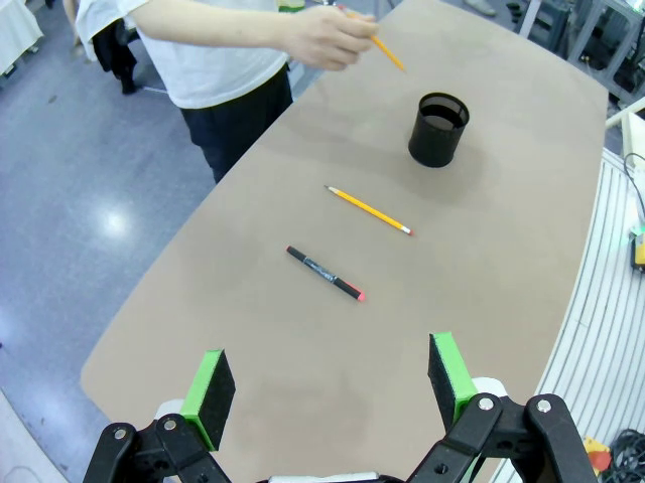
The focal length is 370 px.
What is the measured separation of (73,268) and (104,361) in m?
1.424

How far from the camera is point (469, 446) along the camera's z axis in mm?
79

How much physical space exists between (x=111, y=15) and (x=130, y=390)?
1.986 meters

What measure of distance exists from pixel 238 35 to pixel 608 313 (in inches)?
34.60

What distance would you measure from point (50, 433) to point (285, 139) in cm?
177.2

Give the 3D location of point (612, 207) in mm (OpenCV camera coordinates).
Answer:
(719, -103, 710)

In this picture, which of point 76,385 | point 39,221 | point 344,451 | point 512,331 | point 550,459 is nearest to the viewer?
point 550,459

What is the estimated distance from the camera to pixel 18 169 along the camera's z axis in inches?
71.91

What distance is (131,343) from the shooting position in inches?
19.41

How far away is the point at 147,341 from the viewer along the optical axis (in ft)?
1.623

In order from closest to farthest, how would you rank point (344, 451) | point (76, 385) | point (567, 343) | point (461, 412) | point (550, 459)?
point (550, 459) → point (461, 412) → point (344, 451) → point (567, 343) → point (76, 385)

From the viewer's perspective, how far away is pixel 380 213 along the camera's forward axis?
558 mm

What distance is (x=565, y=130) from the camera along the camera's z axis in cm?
63.1

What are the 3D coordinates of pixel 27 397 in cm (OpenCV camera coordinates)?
(-150.8, 75.8, 129.7)

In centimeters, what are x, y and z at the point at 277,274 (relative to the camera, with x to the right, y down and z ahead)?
(-6.9, 3.7, 53.1)

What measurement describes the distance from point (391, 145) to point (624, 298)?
2.075 ft

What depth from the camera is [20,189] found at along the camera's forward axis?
5.772 ft

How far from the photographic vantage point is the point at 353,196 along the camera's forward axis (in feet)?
1.889

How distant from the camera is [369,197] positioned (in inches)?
22.67

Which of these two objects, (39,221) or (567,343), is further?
(39,221)

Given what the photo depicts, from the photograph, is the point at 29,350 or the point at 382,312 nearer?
the point at 382,312

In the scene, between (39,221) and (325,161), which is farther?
(39,221)

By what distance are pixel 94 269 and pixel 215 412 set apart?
1.803 metres
